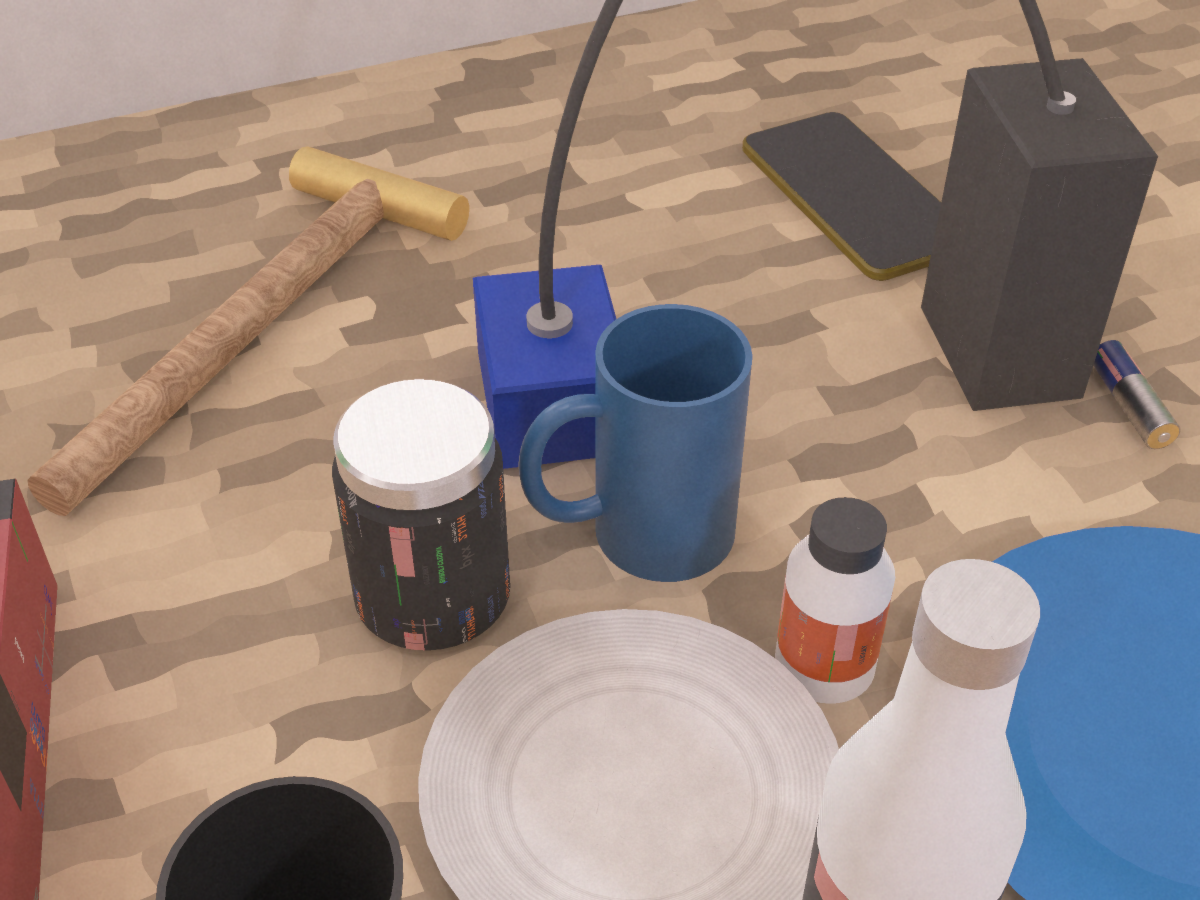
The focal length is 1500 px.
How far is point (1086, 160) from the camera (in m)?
0.672
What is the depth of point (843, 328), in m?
0.823
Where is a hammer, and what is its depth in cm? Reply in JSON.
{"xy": [247, 313], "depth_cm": 79.5}
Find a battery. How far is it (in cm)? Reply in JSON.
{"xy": [1135, 395], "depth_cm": 76.0}
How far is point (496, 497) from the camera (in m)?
0.622
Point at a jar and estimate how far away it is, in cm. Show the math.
Position in the image: (422, 513)
Edges: (412, 380), (428, 649)
Apparent span = √((428 − 412)² + (649 − 380)²) = 269 px
Physical span ≈ 11.8 cm
Depth = focal length × physical span / apparent span = 1500 × 11.8 / 269 = 65.8 cm
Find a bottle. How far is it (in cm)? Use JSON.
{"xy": [935, 755], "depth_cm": 40.9}
